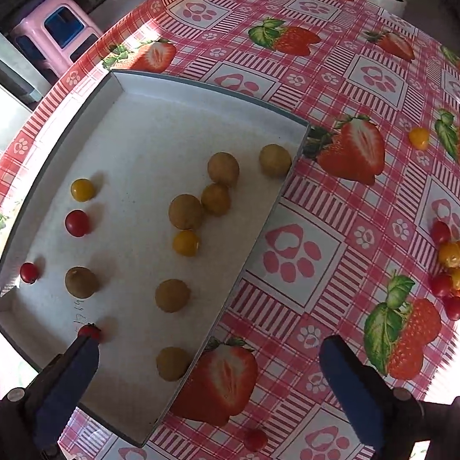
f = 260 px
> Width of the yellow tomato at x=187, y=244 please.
2.0 cm
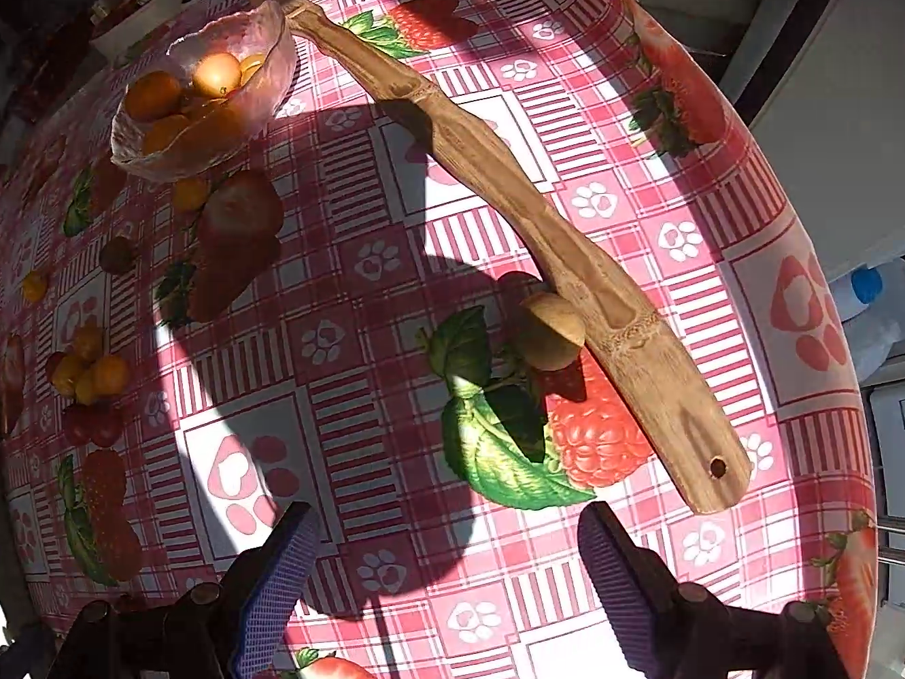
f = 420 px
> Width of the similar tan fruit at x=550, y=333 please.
2.4 cm
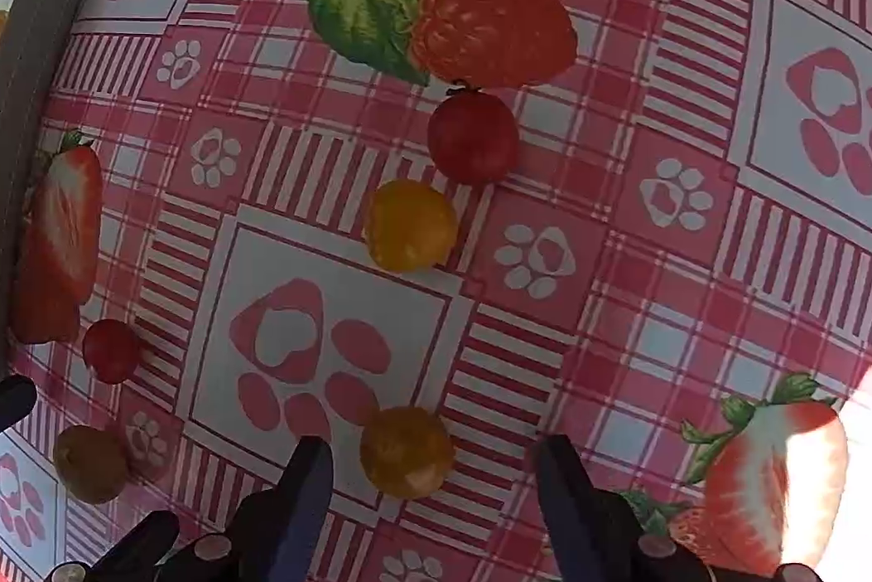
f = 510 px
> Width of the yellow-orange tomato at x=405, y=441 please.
2.2 cm
